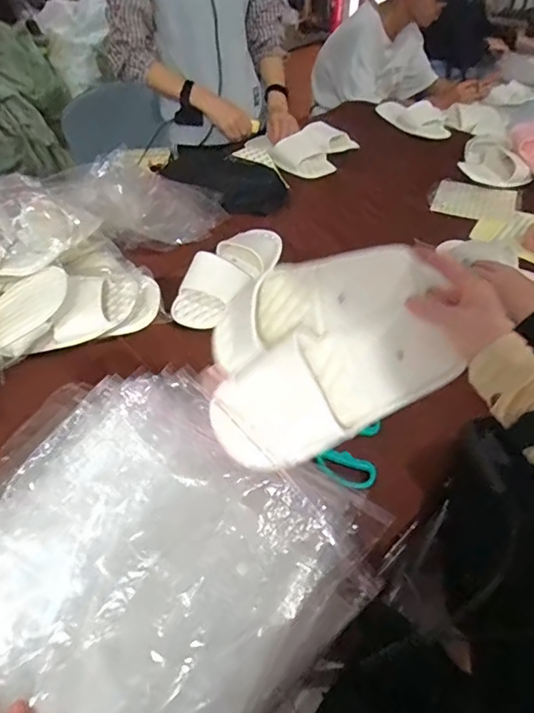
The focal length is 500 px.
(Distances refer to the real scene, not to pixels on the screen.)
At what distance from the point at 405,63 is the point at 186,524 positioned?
195.4cm

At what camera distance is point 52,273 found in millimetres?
693

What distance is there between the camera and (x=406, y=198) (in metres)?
1.116

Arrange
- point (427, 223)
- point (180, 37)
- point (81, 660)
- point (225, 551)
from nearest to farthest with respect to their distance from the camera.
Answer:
1. point (81, 660)
2. point (225, 551)
3. point (427, 223)
4. point (180, 37)

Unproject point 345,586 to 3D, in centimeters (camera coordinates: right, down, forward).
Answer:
(8.2, 23.9, 51.7)

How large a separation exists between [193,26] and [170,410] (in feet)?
3.405

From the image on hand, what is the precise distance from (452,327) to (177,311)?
1.569ft

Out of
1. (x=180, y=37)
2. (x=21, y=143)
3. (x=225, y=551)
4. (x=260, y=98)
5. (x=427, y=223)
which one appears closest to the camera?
(x=225, y=551)

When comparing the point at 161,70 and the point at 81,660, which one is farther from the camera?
the point at 161,70

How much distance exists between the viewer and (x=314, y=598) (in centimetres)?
50.4

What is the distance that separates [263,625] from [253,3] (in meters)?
1.404

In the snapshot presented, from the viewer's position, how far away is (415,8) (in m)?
1.708

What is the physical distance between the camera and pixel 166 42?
1.205 meters

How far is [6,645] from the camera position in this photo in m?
0.464

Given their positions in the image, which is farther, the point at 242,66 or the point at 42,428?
the point at 242,66

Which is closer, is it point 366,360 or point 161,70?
point 366,360

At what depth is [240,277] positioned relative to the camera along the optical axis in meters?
0.837

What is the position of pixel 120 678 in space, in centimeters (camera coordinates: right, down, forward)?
(-12.6, 27.6, 42.8)

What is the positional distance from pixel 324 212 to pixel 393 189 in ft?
0.578

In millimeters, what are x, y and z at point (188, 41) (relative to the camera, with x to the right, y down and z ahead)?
(-190, -761, 1201)

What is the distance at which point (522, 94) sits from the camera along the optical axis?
1873mm

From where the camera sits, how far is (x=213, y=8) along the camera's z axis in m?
1.177

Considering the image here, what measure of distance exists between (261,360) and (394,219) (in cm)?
68.5
